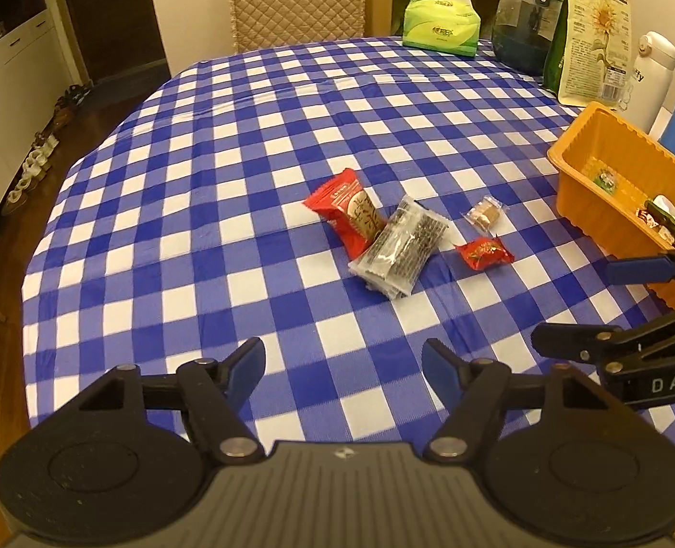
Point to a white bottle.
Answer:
(653, 81)

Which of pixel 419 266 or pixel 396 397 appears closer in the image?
pixel 396 397

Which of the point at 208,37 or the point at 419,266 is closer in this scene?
the point at 419,266

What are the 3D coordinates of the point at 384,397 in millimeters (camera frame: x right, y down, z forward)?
(30, 79, 218)

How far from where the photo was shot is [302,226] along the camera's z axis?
297 millimetres

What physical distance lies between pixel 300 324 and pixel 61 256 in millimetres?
256

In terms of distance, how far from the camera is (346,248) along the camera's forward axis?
278 mm

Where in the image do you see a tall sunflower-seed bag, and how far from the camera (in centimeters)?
(593, 34), 37.1 centimeters

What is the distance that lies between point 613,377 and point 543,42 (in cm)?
60.0

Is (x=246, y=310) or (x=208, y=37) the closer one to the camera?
(x=246, y=310)

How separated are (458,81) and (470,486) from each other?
1.784 ft

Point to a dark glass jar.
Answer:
(523, 25)

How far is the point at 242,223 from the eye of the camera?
0.298 metres

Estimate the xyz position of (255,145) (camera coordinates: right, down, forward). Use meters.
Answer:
(-0.090, -0.140, 0.366)

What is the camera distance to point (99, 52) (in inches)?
81.32

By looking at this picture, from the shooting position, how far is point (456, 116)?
401 mm

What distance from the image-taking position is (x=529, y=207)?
1.018 ft

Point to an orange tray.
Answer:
(588, 155)

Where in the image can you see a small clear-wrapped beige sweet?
(484, 214)

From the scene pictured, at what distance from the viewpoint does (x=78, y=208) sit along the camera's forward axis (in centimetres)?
32.0

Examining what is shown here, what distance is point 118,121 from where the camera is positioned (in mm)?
1854

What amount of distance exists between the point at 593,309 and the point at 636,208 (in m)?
0.192

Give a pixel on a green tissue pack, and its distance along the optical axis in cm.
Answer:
(442, 25), 48.7 cm
